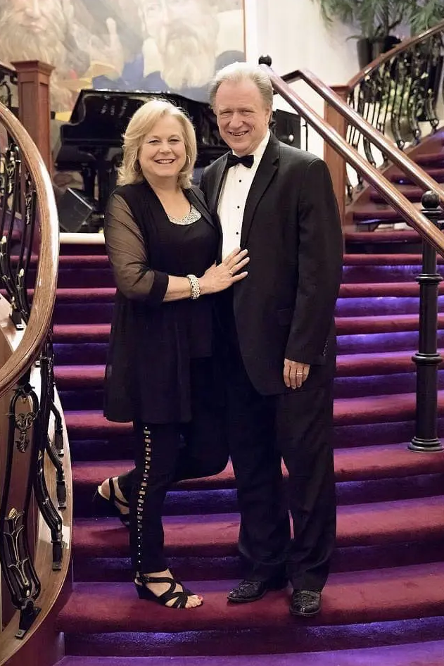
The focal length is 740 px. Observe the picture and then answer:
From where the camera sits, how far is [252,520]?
237 cm

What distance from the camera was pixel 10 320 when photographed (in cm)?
314

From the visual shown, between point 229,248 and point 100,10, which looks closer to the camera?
point 229,248

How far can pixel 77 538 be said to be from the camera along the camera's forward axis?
2686 millimetres

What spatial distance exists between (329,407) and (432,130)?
17.8ft

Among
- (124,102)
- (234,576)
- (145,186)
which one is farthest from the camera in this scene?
(124,102)

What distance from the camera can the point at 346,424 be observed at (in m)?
3.27

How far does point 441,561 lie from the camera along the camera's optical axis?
9.13ft

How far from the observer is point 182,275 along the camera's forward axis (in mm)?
2211

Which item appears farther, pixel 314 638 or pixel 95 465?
pixel 95 465

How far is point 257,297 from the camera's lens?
2.17 m

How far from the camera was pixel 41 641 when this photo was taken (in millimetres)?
2279

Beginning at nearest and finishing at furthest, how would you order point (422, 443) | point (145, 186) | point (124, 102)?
point (145, 186)
point (422, 443)
point (124, 102)

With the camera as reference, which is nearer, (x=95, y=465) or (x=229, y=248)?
(x=229, y=248)

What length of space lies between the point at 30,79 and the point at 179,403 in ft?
12.3

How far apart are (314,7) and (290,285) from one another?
603 centimetres

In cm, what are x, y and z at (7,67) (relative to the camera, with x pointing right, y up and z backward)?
(-147, 181, -509)

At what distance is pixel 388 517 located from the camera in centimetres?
281

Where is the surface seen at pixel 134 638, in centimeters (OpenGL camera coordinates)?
(-28, -98, -240)

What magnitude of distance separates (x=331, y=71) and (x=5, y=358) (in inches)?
219

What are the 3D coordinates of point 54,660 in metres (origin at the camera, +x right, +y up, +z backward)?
(-0.53, -1.04, -2.35)

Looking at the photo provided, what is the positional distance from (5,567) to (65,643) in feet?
1.31

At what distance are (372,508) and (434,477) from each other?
0.33m
